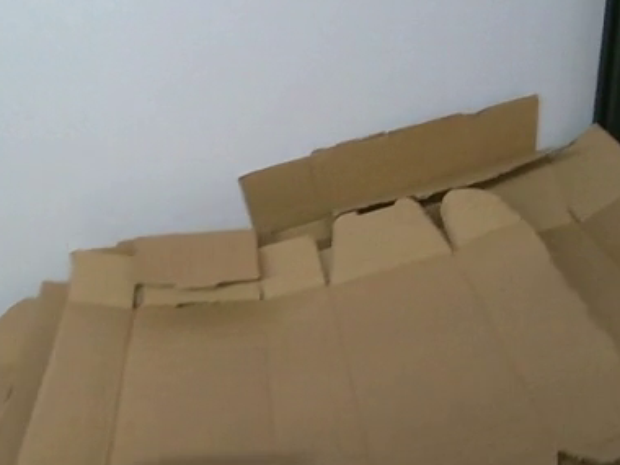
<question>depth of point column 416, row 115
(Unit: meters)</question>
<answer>0.494</answer>
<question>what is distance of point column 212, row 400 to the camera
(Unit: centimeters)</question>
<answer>37.0</answer>
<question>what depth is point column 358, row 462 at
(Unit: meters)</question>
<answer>0.322</answer>
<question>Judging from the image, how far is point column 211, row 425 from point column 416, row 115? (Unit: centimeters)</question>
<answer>27.8</answer>
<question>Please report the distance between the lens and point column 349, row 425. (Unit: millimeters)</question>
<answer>346</answer>
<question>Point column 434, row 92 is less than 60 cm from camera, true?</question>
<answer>Yes</answer>
